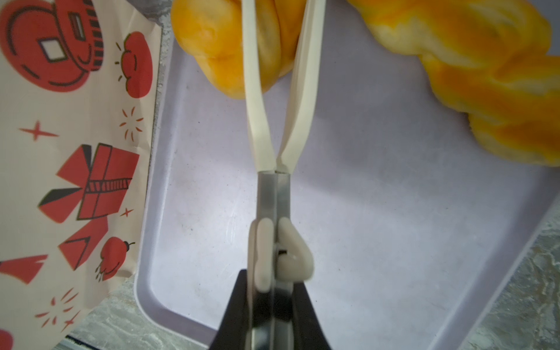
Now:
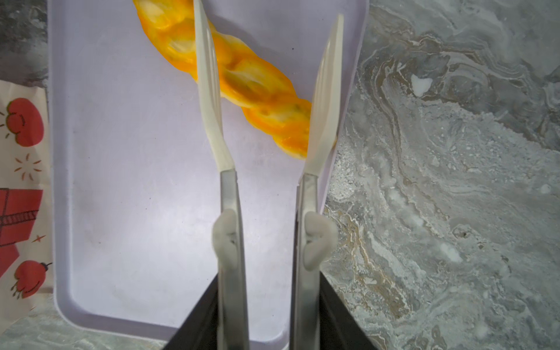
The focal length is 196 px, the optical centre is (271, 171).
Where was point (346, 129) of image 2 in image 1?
out of view
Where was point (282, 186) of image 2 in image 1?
[458, 197]
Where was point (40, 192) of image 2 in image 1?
[137, 157]
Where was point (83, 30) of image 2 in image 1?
out of view
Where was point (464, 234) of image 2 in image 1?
out of view
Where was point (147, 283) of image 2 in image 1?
hidden
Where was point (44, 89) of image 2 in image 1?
[160, 28]
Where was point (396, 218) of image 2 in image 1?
out of view
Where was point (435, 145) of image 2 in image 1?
out of view
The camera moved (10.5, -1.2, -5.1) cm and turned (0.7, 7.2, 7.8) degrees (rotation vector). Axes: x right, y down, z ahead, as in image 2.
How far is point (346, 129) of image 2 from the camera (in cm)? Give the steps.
Same point in image 1: out of view, so can't triangulate
Estimated depth: about 19.8 cm
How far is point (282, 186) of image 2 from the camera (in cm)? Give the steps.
Same point in image 1: (458, 197)
Lens distortion: small
With the camera's turn undone = (458, 197) rotated by (-0.7, -7.2, -7.8) degrees = (418, 175)
Disparity in x = 418 - 282 = 136 px
Pixels from centre = 418 - 271 = 147 px
Depth = (focal length * move right - pixels from centre * move ahead) / disparity = (196 * 10.5 - 147 * (-5.1)) / 136 = (2058 - (-749.7)) / 136 = 2807.7 / 136 = 20.6 cm
